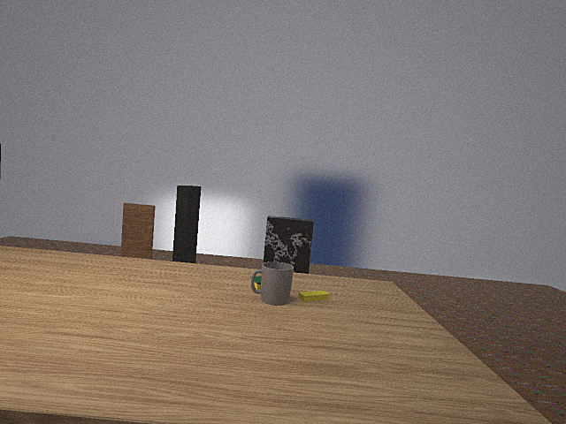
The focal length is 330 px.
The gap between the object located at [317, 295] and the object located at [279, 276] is 3.8 cm.
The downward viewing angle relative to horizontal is 4°.
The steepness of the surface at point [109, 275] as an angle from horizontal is 0°.
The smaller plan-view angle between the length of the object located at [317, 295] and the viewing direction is 63°.
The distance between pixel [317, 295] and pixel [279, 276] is 15.2 cm.
